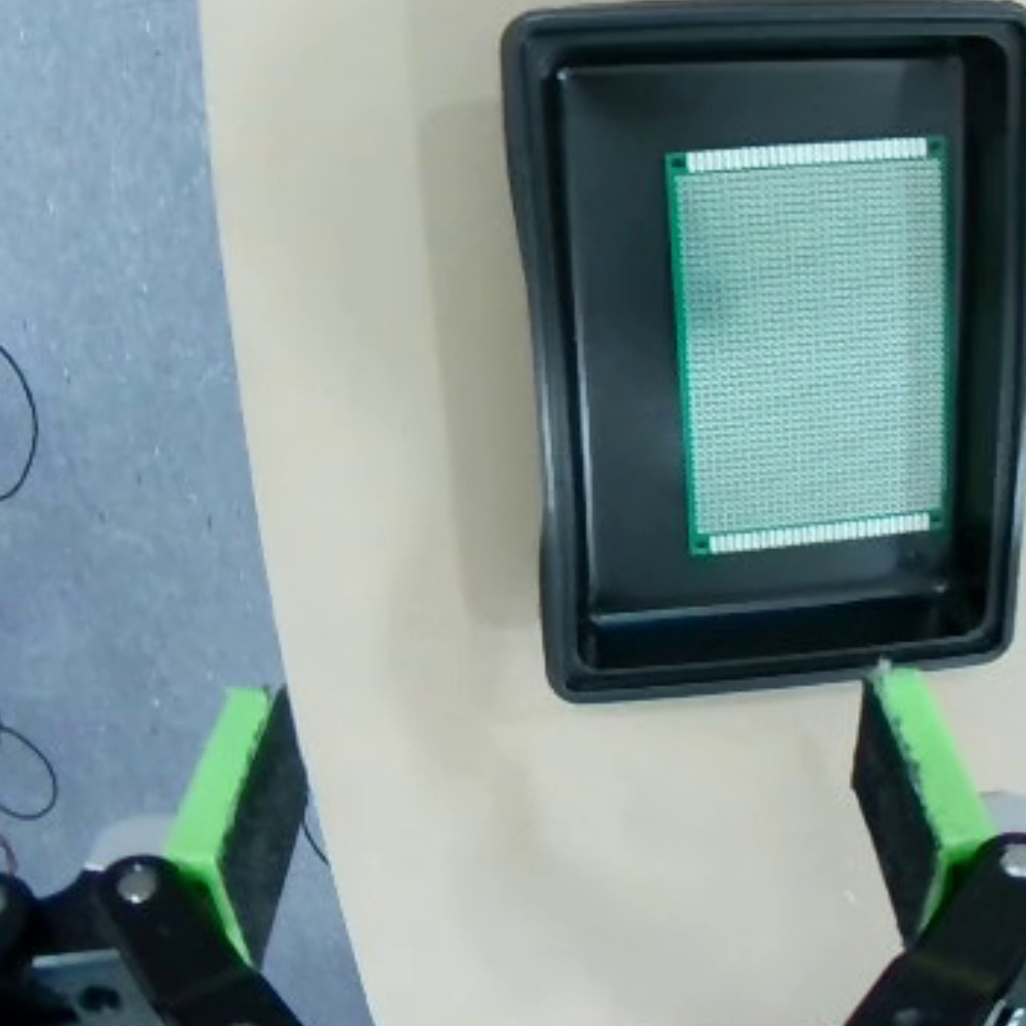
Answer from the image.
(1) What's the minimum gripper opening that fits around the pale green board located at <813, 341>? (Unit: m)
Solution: Somewhere near 0.081 m.
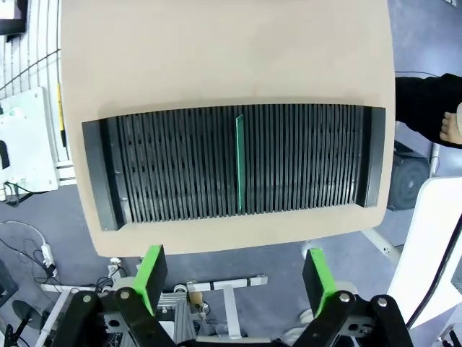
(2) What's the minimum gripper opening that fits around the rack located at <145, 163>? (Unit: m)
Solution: Somewhere near 0.179 m.
